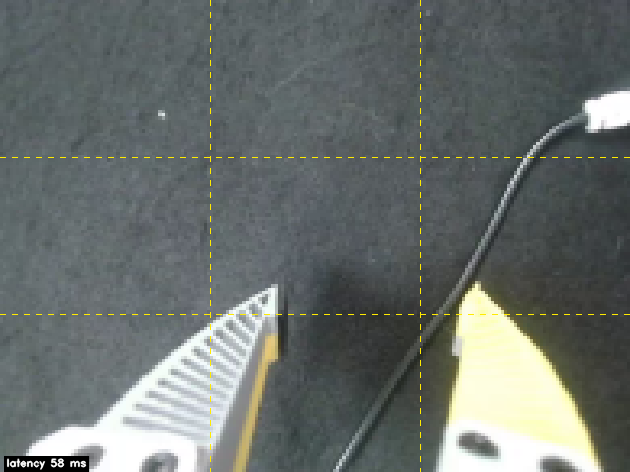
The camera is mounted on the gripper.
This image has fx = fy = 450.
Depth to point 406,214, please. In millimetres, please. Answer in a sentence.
From where the picture was taken, point 406,214 is about 139 millimeters away.
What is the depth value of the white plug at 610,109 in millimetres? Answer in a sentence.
The distance from the camera to the white plug at 610,109 is 126 millimeters.
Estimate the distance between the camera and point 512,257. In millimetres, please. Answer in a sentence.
By my estimate, point 512,257 is 136 millimeters from the camera.
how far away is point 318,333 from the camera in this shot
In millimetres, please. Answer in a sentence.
Looking through the camera, point 318,333 is about 142 millimeters away.
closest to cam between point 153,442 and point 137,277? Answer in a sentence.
Between point 153,442 and point 137,277, the one that comes first in depth is point 153,442.
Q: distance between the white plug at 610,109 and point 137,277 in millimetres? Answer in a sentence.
The 3D distance between the white plug at 610,109 and point 137,277 comes to 152 millimeters.
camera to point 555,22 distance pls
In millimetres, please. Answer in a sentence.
From the lens, point 555,22 is about 133 millimeters away.
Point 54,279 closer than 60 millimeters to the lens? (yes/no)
No
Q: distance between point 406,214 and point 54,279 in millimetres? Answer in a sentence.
The segment joining point 406,214 and point 54,279 has a length of 118 millimeters.
